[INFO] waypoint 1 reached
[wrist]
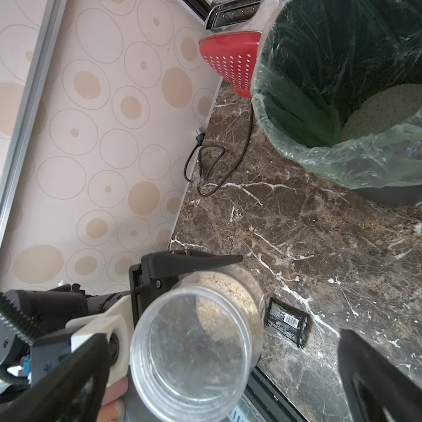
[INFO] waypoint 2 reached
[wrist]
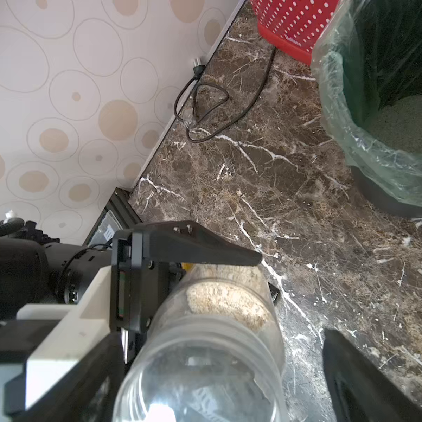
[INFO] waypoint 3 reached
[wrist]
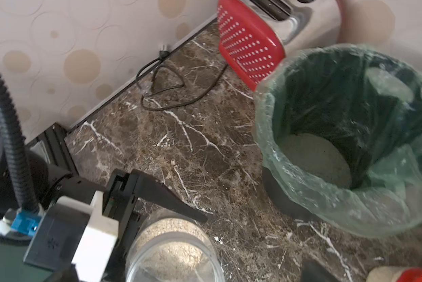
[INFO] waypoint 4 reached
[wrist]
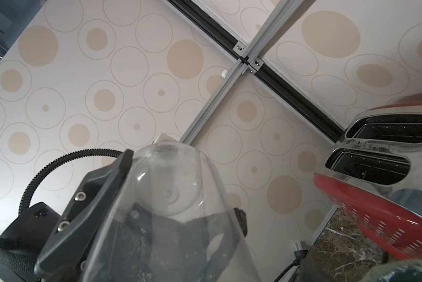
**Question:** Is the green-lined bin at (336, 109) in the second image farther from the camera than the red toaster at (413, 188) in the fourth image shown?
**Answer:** nope

